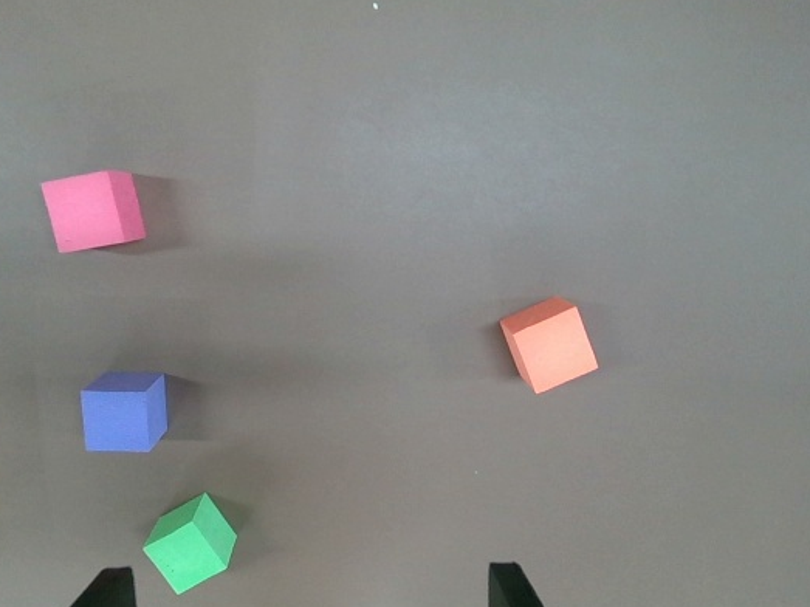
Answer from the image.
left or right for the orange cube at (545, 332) right
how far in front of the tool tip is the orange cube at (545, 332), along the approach 368 mm
